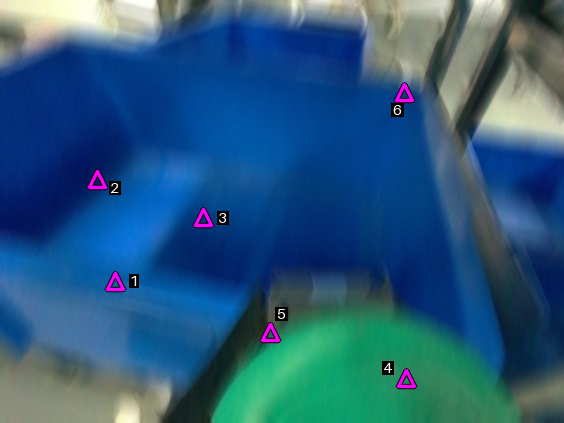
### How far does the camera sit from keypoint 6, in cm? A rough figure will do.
42 cm.

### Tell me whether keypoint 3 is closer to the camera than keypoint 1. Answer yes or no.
No.

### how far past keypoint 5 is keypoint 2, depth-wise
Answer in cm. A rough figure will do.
43 cm.

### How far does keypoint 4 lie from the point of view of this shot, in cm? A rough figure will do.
7 cm.

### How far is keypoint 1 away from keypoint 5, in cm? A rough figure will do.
13 cm.

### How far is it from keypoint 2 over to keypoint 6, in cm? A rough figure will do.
43 cm.

